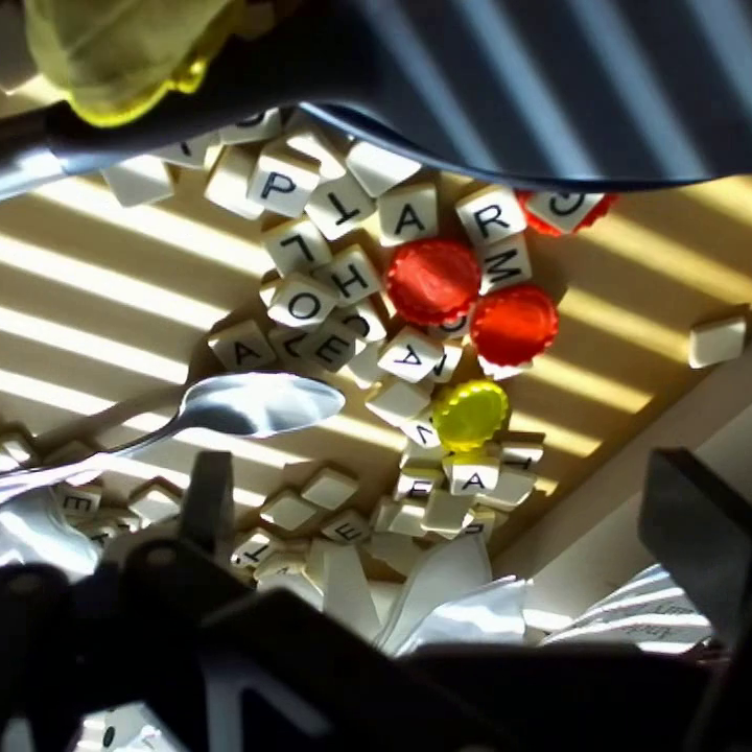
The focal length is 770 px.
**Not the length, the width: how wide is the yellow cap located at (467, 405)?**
0.030 metres

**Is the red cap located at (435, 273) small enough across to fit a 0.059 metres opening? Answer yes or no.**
yes

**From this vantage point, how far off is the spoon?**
0.285 metres

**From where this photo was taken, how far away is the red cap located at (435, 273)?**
0.255 metres

